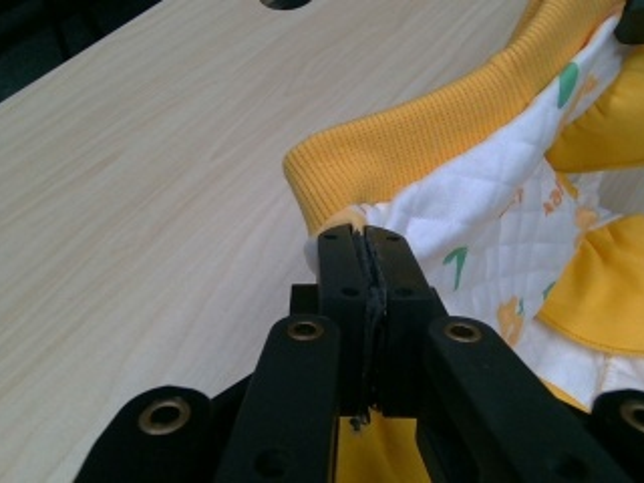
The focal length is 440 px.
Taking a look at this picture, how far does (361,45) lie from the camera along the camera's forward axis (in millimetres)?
338

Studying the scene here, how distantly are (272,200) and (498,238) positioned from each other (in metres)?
0.16

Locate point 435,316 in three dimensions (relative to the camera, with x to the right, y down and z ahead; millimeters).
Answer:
(20, 13, 77)

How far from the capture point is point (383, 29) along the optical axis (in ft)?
1.14

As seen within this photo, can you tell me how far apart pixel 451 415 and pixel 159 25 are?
396 millimetres

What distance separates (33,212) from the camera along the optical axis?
271 millimetres

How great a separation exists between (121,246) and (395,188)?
0.20m

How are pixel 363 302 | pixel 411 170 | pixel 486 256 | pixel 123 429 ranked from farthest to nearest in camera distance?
1. pixel 486 256
2. pixel 411 170
3. pixel 363 302
4. pixel 123 429

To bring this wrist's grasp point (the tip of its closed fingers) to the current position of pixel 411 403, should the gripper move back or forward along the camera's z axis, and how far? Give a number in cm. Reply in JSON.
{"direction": "back", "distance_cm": 3.4}

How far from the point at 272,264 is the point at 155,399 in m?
0.19

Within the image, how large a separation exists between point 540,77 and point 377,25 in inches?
10.98

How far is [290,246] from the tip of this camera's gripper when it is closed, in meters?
0.14

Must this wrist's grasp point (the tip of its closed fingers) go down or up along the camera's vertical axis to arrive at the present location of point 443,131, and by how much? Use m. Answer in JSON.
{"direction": "up", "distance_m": 0.033}

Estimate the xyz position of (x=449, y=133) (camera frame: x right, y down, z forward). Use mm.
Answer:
(30, -25, 101)

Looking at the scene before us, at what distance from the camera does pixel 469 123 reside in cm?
10.1

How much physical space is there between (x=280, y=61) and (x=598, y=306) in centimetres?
26.7

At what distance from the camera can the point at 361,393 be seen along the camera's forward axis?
0.08 meters

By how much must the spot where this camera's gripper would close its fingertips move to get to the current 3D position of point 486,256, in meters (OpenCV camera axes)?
(0.038, -0.003, 0.014)

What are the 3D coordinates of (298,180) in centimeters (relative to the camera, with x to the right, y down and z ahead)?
(-0.5, -1.4, 10.3)

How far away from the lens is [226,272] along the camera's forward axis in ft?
0.80

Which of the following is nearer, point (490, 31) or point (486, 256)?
point (486, 256)

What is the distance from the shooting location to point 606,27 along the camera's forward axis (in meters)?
0.12

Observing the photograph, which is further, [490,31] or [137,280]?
[490,31]

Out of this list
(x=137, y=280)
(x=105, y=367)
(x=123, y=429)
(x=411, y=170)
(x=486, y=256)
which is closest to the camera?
(x=123, y=429)

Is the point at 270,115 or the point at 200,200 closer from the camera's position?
the point at 200,200

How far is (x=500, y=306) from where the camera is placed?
0.471 feet

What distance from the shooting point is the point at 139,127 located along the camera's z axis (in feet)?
1.00
